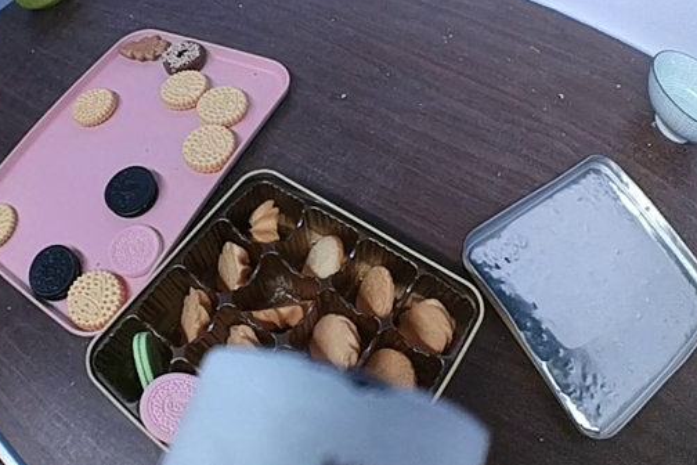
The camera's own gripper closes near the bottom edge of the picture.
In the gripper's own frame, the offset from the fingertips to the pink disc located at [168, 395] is 7 cm to the left, 11 cm down and 11 cm forward.
